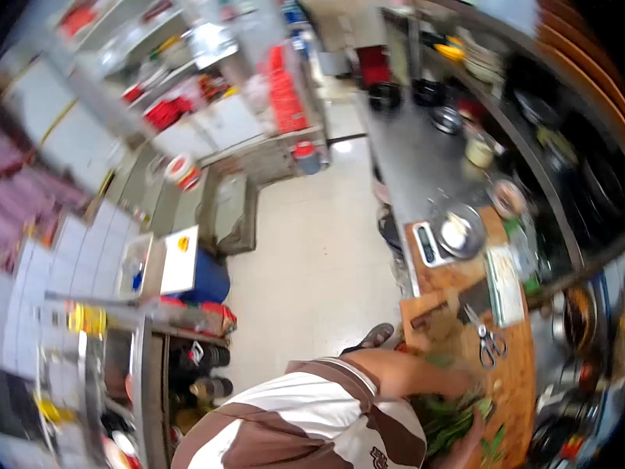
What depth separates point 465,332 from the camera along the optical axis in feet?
1.620

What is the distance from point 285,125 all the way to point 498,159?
1.299 metres

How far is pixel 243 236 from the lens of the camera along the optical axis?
1583 millimetres

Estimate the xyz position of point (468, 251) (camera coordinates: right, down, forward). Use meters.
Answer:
(0.441, 0.041, 0.572)

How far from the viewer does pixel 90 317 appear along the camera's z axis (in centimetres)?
75.4

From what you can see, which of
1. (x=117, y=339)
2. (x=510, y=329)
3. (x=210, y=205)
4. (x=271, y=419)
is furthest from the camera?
(x=210, y=205)

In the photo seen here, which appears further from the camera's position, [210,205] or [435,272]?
[210,205]

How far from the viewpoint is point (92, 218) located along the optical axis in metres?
0.953

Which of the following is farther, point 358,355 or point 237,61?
point 237,61

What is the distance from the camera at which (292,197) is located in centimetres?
182.4

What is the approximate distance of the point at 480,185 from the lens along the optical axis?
713mm

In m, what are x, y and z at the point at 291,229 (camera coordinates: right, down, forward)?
(-0.146, -0.033, 1.682)

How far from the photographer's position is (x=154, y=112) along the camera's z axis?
1167 mm

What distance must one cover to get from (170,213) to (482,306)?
184.1cm

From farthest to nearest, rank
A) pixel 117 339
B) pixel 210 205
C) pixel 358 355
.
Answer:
pixel 210 205 > pixel 117 339 > pixel 358 355

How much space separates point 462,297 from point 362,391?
1.472ft

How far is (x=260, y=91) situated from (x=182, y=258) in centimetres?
111.0

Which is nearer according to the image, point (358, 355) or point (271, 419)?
point (271, 419)

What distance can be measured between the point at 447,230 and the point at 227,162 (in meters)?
1.545

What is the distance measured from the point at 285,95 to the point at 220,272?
1.306m

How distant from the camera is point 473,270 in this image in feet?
1.858

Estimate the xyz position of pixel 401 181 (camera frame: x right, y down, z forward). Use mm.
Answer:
(303, -181, 763)

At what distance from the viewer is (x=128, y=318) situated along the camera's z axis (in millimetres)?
1026
